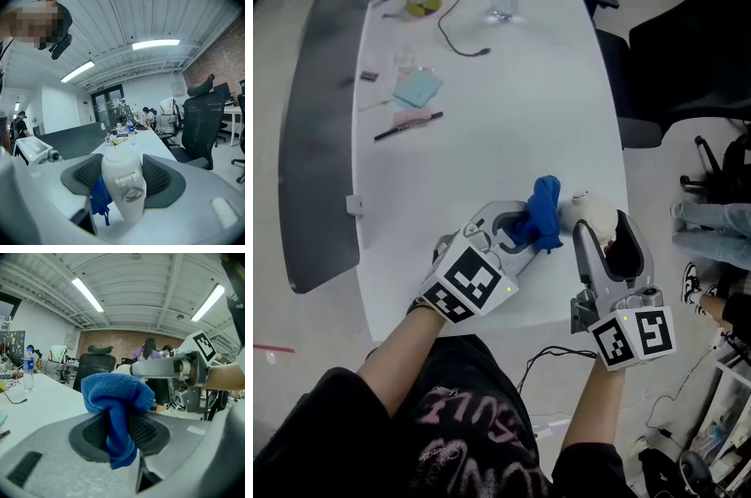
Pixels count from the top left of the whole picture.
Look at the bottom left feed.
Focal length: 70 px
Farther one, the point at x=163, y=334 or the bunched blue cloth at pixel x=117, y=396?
The point at x=163, y=334, it's more distant.
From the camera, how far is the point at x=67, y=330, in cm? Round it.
Looks like 239cm.
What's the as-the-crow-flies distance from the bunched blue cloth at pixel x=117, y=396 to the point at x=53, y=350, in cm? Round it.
About 191cm, straight-line.
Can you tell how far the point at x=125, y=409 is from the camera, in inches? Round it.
That's 3in.
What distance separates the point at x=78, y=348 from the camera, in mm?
3118mm.
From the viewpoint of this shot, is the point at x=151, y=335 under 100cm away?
No.
